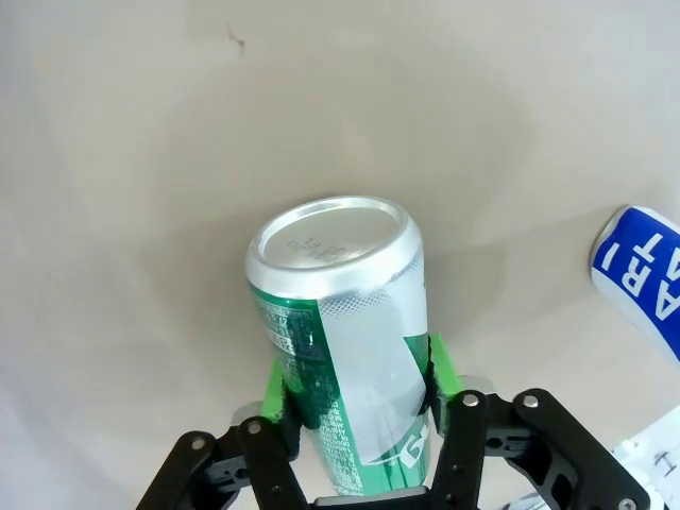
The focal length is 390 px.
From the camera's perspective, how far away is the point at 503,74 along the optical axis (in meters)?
0.114

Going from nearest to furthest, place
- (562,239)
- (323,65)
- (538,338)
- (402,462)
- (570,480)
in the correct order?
(570,480) → (323,65) → (402,462) → (562,239) → (538,338)

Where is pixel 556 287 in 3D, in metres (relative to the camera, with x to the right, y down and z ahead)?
(0.103, 0.013, 0.166)

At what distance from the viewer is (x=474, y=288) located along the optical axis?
0.157 m

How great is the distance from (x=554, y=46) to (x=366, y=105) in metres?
0.076

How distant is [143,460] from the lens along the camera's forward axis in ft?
0.611

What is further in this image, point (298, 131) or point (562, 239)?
point (562, 239)

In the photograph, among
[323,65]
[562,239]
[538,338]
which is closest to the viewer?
[323,65]

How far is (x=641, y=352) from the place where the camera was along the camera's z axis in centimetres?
21.6

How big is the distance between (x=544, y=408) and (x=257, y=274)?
9.0 centimetres

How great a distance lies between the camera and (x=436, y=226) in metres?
0.140

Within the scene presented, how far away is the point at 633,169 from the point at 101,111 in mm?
218

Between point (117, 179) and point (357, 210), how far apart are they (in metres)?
0.081

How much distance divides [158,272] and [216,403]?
74 millimetres

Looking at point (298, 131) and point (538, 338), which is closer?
point (298, 131)

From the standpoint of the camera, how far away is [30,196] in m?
0.107

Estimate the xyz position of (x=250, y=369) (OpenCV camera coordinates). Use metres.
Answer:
(-0.040, 0.047, 0.160)

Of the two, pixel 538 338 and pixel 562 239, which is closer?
pixel 562 239

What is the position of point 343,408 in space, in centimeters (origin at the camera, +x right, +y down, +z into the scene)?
(0.1, 4.5, 11.1)

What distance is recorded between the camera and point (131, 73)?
0.097m

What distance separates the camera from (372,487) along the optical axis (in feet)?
0.428

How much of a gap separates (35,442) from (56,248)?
160 mm

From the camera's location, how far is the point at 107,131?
4.09 inches
